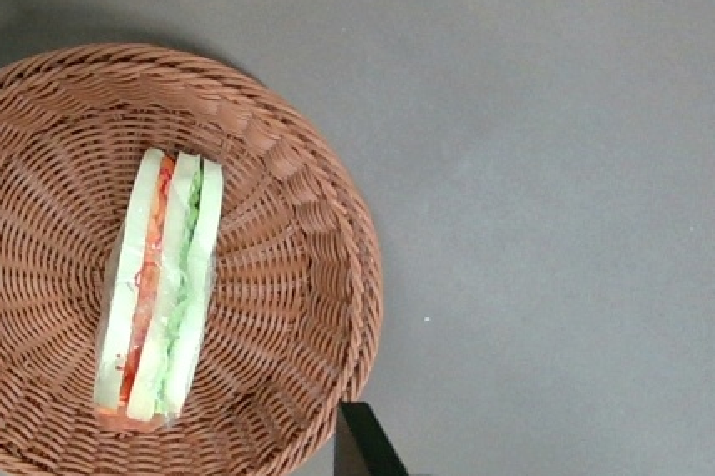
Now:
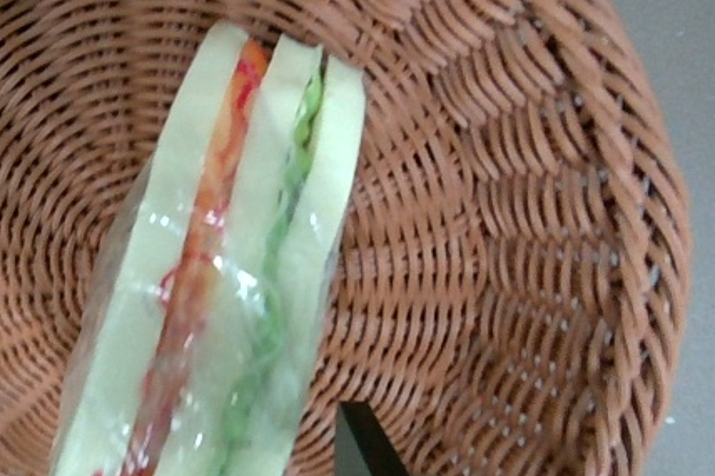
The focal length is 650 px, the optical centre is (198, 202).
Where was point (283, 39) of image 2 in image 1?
[180, 154]
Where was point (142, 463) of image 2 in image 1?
[135, 347]
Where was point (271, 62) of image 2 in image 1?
[176, 166]
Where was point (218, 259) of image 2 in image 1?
[158, 264]
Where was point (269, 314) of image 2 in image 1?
[183, 284]
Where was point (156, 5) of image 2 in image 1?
[117, 140]
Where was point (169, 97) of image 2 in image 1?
[130, 186]
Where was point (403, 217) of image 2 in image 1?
[259, 230]
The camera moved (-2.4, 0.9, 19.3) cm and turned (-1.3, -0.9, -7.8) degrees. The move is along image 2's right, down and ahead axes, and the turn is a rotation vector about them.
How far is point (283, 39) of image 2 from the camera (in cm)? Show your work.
In image 1: (180, 154)
Lens distortion: small
With the camera's turn undone = (180, 154) rotated by (1.3, 0.9, 7.8) degrees = (198, 138)
Parallax in y = 138 - 39 = 99 px
Pixels from centre = 138 - 202 = -64 px
Depth = (focal length * move down - pixels from centre * move ahead) / parallax = (650 * 0.9 - (-64) * 19.3) / 99 = (585 - (-1235.2)) / 99 = 1820.2 / 99 = 18.4 cm
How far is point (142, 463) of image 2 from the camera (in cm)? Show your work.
In image 1: (135, 347)
Lens distortion: small
With the camera's turn undone = (135, 347) rotated by (1.3, 0.9, 7.8) degrees = (128, 322)
Parallax in y = 322 - 463 = -141 px
Pixels from centre = 322 - 202 = 120 px
Depth = (focal length * move down - pixels from centre * move ahead) / parallax = (650 * 0.9 - 120 * 19.3) / (-141) = (585 - 2316) / (-141) = -1731 / (-141) = 12.3 cm
